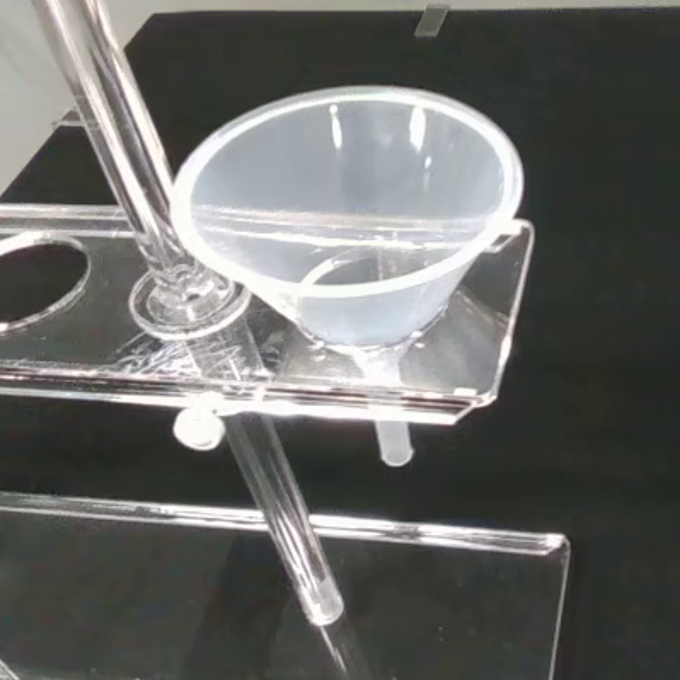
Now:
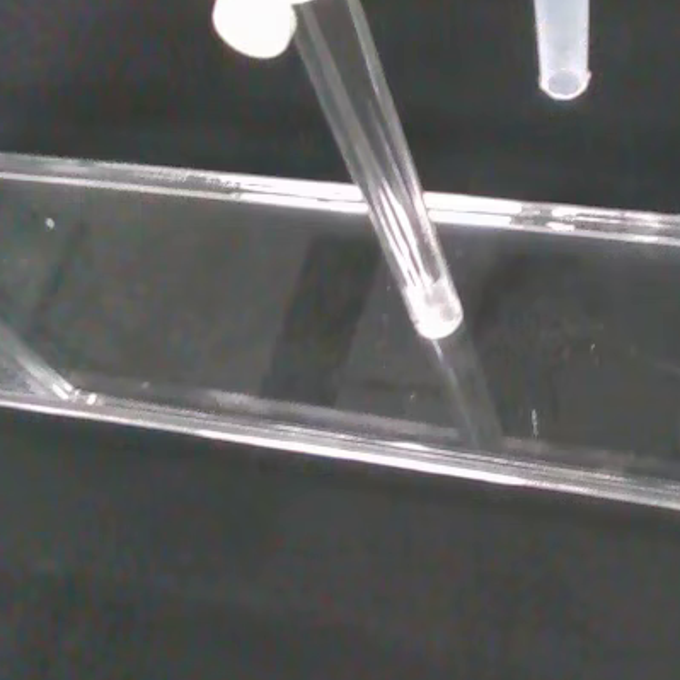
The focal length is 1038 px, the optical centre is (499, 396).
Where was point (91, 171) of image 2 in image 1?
[59, 503]
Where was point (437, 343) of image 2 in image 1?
[323, 628]
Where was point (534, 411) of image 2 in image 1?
[395, 679]
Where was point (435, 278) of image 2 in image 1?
[321, 580]
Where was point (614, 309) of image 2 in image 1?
[458, 599]
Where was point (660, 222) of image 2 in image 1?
[492, 535]
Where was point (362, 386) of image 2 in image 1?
[264, 664]
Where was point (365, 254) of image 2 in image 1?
[271, 562]
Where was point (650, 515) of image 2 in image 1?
out of view
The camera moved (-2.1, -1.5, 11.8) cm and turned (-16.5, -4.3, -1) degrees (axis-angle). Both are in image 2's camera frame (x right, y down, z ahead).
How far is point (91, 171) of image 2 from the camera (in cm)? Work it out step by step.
Match in image 1: (59, 503)
Lens distortion: small
Corrected for the turn = (59, 503) rotated by (16.5, 4.3, 1) degrees = (144, 196)
Disparity in x = 144 - 91 = 53 px
Pixels from centre = 144 - 499 = -355 px
Depth = (focal length * move right - pixels from centre * move ahead) / disparity = (1038 * (-2.1) - (-355) * 11.8) / 53 = (-2179.8 - (-4189)) / 53 = 2009.2 / 53 = 37.9 cm
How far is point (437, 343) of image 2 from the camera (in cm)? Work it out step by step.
Match in image 1: (323, 628)
Lens distortion: small
Corrected for the turn = (323, 628) rotated by (16.5, 4.3, 1) degrees = (404, 322)
Disparity in x = 404 - 437 = -33 px
Pixels from centre = 404 - 499 = -95 px
Depth = (focal length * move right - pixels from centre * move ahead) / disparity = (1038 * (-2.1) - (-95) * 11.8) / (-33) = (-2179.8 - (-1121)) / (-33) = -1058.8 / (-33) = 32.1 cm
